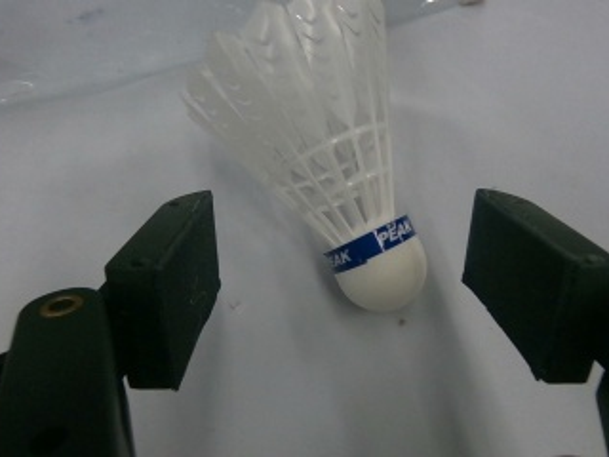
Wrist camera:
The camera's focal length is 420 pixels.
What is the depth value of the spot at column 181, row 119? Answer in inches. 6.1
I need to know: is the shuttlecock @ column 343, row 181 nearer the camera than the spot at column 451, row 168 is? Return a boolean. True
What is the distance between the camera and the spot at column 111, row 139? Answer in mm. 152
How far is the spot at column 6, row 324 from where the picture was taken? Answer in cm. 12.9
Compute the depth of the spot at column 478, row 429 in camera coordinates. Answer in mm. 113
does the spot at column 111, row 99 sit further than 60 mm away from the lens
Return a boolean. True
